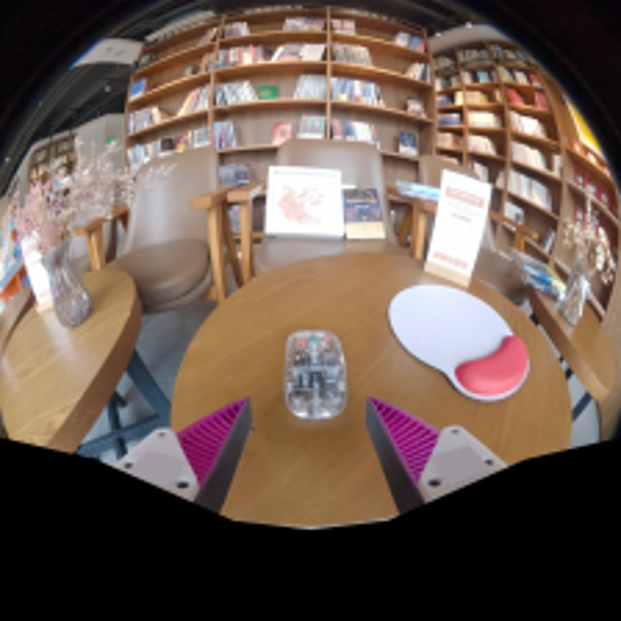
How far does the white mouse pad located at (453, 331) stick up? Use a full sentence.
As it sits, the white mouse pad located at (453, 331) is 1.9 cm tall.

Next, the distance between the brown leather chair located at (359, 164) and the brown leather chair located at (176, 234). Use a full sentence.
Measured in 3D, the distance from the brown leather chair located at (359, 164) to the brown leather chair located at (176, 234) is 84.7 cm.

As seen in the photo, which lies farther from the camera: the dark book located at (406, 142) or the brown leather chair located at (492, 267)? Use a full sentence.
Between the dark book located at (406, 142) and the brown leather chair located at (492, 267), the more distant from the lens is the dark book.

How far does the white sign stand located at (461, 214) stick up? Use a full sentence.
As it sits, the white sign stand located at (461, 214) is 21.0 cm tall.

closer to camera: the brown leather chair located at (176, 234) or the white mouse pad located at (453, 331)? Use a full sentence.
Checking the brown leather chair located at (176, 234) against the white mouse pad located at (453, 331), the one with less depth is the white mouse pad.

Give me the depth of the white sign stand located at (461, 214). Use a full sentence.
The distance between the lens and the white sign stand located at (461, 214) is 37.9 cm.

